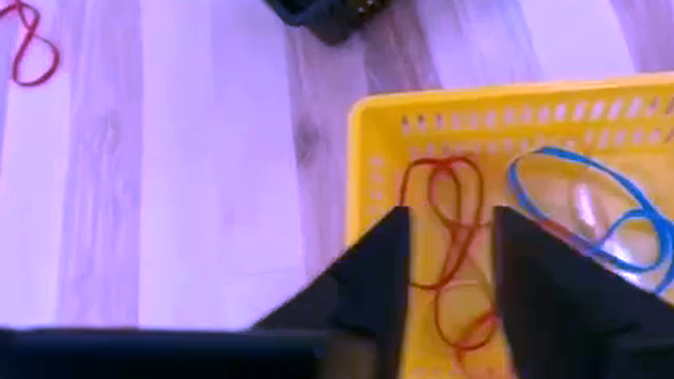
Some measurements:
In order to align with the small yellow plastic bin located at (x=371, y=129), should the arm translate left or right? left
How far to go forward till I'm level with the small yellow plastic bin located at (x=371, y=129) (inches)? about 4.1 in
